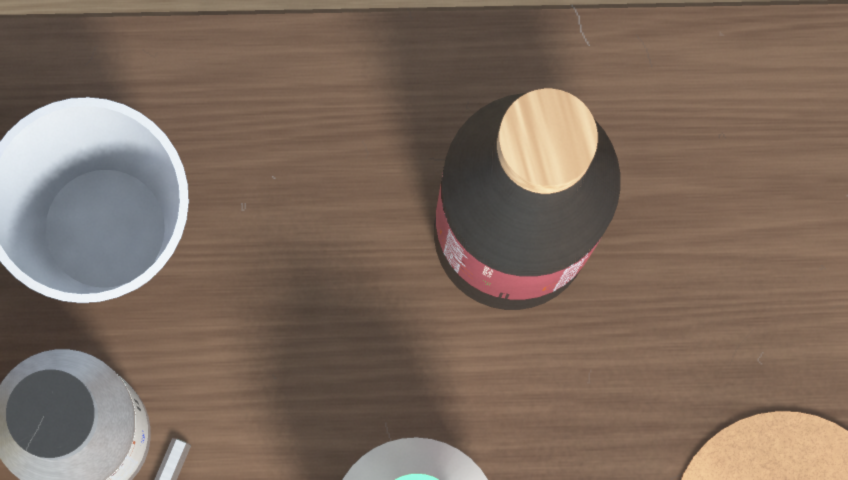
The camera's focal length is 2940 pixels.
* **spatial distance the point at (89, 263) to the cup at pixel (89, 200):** 2.4 centimeters
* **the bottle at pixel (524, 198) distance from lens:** 93.0 centimeters
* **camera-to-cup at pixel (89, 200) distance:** 112.0 centimeters
